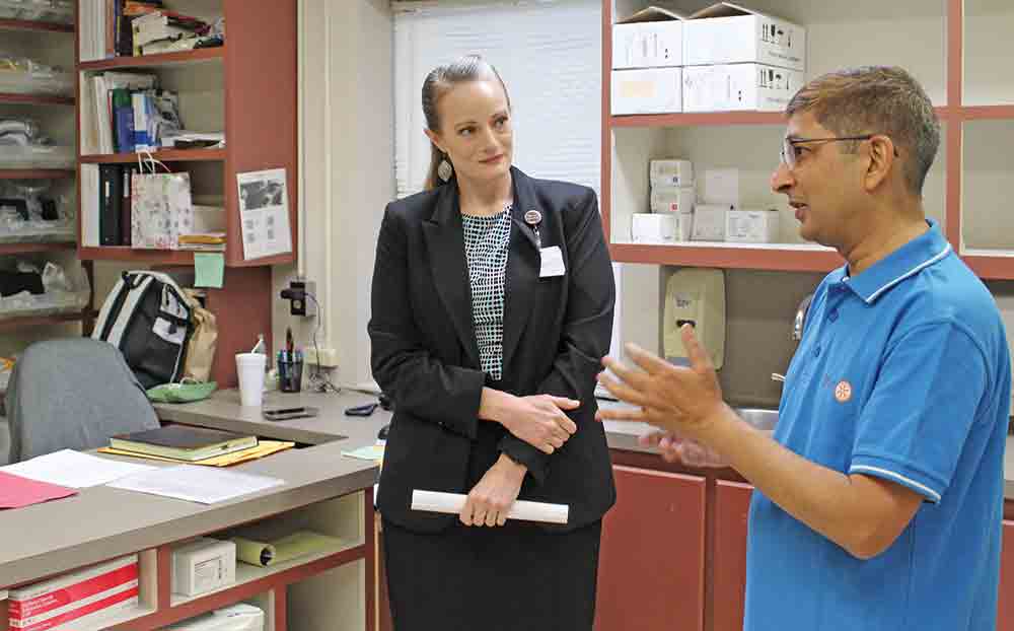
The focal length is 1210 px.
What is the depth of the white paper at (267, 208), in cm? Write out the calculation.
Edge pixels: (261, 170), (269, 257)
Physical span ≈ 31.4 cm
Span in the image = √((269 - 261)² + (257 - 170)²) = 87 px
Distance = focal length · physical span / span in the image = 1210 · 31.4 / 87 = 436.7 cm
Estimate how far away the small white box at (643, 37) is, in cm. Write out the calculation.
Edge pixels: (612, 37), (682, 37)
Physical span ≈ 19.7 cm
Span in the image = 682 - 612 = 70 px
Distance = focal length · physical span / span in the image = 1210 · 19.7 / 70 = 340.5 cm
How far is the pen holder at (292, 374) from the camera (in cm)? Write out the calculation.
Edge pixels: (290, 360), (290, 393)
Physical span ≈ 11.5 cm
Span in the image = 393 - 360 = 33 px
Distance = focal length · physical span / span in the image = 1210 · 11.5 / 33 = 421.7 cm
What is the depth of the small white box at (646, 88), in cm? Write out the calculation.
Edge pixels: (611, 92), (682, 90)
Physical span ≈ 19.9 cm
Span in the image = √((682 - 611)² + (92 - 90)²) = 71 px
Distance = focal length · physical span / span in the image = 1210 · 19.9 / 71 = 339.1 cm
